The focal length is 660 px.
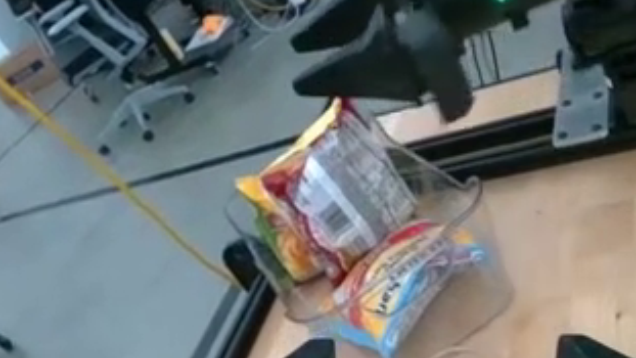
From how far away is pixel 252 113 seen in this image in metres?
3.632

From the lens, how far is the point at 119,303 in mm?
2695

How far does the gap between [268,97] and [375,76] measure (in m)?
3.353

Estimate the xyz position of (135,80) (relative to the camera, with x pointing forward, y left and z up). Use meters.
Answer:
(4.737, 1.227, 0.657)

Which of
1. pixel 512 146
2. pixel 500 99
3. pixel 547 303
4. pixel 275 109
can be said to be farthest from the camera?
pixel 275 109

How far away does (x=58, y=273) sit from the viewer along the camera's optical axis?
3.234 m

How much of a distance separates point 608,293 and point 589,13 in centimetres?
22.2

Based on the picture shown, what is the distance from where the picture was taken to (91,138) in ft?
15.238

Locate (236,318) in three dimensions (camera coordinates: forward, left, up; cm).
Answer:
(64.3, 7.8, -13.6)

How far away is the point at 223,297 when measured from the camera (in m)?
2.285

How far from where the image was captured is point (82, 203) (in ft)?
12.613

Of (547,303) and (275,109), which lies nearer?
(547,303)

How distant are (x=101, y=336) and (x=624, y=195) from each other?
2374 millimetres

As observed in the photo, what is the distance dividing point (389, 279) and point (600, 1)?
274 mm

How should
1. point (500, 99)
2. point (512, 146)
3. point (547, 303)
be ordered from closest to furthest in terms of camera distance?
1. point (547, 303)
2. point (512, 146)
3. point (500, 99)

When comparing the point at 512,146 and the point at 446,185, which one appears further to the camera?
the point at 512,146

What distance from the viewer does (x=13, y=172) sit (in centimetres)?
505.9

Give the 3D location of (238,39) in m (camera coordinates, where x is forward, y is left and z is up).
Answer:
(4.725, 0.531, 0.942)

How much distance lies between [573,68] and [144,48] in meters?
4.101

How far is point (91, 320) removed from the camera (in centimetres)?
270.2

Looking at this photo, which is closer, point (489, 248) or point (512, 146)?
point (489, 248)

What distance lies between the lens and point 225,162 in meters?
3.299

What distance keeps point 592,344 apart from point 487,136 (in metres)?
0.589
